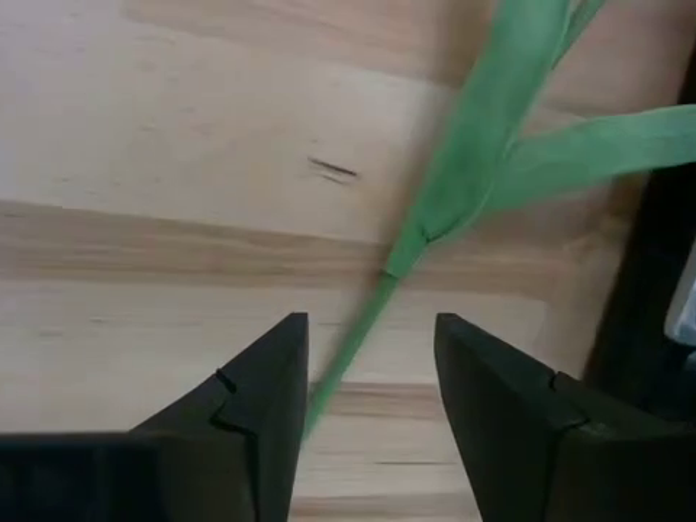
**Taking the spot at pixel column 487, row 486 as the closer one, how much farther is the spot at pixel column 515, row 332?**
8.5 centimetres

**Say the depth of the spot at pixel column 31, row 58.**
10.5 centimetres

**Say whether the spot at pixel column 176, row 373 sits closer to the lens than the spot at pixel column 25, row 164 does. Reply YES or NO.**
NO

